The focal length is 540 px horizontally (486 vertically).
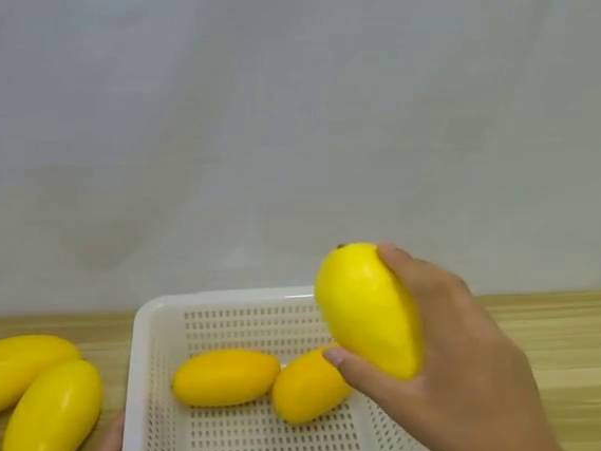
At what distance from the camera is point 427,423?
1.068ft

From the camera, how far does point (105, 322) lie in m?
0.654

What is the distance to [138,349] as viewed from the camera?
495 millimetres

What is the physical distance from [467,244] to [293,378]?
28.7cm

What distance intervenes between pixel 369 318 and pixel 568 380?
1.289 feet

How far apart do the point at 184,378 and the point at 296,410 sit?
0.121 meters

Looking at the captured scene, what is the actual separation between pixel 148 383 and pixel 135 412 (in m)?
0.041

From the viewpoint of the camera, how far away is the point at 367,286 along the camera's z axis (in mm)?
363

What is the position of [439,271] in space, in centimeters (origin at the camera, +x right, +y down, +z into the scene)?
(8.9, 3.5, 37.5)

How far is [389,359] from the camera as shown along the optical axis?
13.84 inches

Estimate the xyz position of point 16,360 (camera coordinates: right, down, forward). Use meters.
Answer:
(-0.305, 0.161, 0.529)

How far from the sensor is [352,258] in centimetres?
37.7

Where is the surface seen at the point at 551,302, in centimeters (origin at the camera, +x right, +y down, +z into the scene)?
(31.1, 11.1, 74.2)

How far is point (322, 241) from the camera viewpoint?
0.666 meters

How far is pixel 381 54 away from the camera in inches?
21.26

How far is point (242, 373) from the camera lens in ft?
1.791

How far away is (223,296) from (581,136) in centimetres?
41.1

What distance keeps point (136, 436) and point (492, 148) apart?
48.3 cm
